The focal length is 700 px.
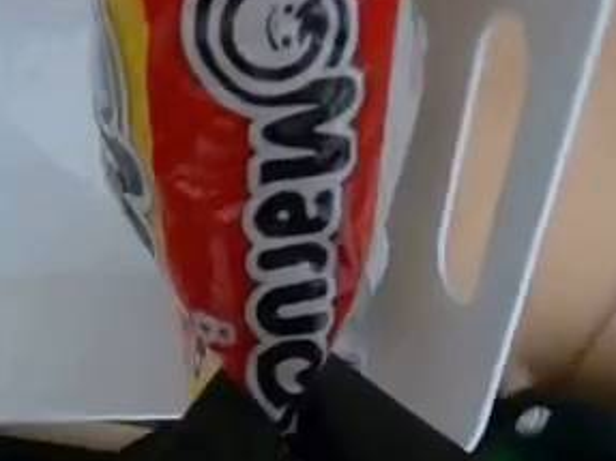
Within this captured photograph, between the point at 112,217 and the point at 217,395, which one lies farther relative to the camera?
the point at 112,217

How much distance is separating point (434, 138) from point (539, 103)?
3.0cm

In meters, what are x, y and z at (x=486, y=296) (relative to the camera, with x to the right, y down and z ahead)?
(0.057, 0.022, 0.237)

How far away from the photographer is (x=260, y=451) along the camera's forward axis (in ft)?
0.224

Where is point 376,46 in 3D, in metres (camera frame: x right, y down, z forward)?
(0.006, -0.017, 0.067)

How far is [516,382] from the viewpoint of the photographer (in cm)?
25.9

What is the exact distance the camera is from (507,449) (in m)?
0.243

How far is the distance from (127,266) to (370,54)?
15.6 cm

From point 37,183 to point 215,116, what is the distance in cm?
14.1

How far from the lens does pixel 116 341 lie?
0.709 ft

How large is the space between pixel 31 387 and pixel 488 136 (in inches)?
6.28

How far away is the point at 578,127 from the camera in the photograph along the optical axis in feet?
0.686

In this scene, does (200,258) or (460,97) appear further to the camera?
(460,97)

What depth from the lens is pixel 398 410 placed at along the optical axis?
0.079 metres

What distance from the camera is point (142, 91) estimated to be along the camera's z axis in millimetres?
67

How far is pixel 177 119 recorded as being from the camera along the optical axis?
6.7 centimetres

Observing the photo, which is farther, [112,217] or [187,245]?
[112,217]

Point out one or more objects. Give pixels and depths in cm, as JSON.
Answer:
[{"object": "red packet", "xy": [267, 86], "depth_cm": 6.5}]
